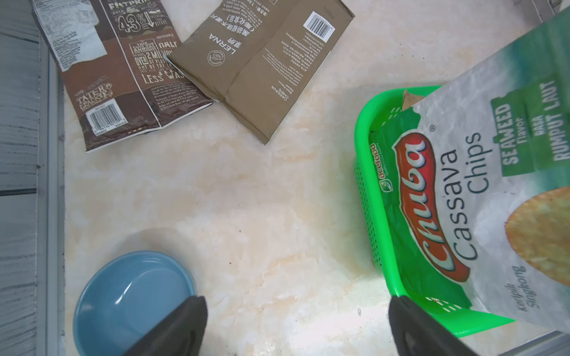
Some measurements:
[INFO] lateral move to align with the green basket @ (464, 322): right 17.9 cm
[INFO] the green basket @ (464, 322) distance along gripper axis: 6.2 cm
